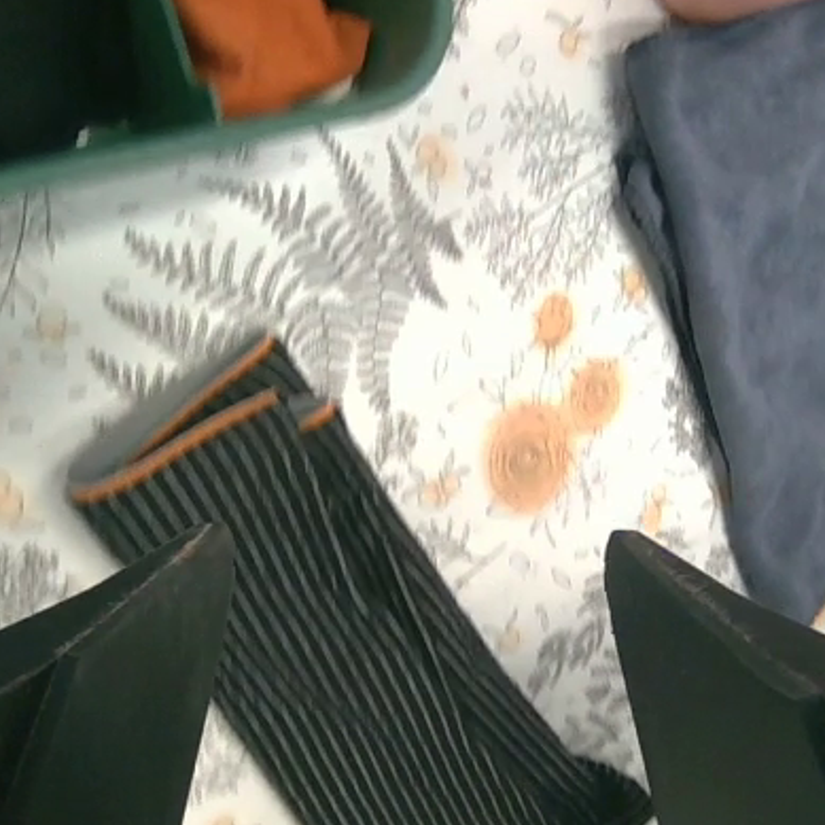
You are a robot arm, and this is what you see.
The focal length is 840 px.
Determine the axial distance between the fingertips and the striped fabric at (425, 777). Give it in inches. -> 1.0
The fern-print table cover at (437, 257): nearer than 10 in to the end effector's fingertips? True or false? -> true
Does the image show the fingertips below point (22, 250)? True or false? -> true
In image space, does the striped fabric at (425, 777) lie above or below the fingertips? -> below
